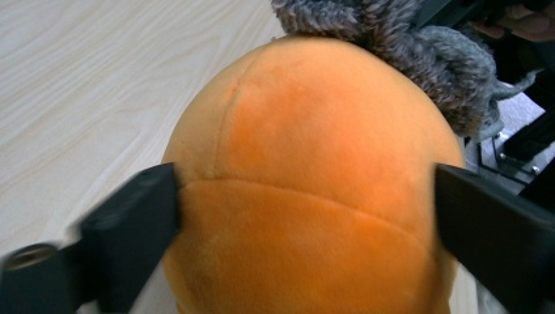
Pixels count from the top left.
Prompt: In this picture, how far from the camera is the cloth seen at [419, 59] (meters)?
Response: 0.114 m

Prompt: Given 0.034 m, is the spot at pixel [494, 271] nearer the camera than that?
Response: No

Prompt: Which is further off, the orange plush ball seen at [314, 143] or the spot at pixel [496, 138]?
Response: The spot at pixel [496, 138]

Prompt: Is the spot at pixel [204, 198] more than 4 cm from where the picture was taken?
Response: Yes

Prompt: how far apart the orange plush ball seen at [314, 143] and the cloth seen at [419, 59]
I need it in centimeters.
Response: 7.1 cm

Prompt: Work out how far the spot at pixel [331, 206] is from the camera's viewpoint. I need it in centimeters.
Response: 7.4 cm

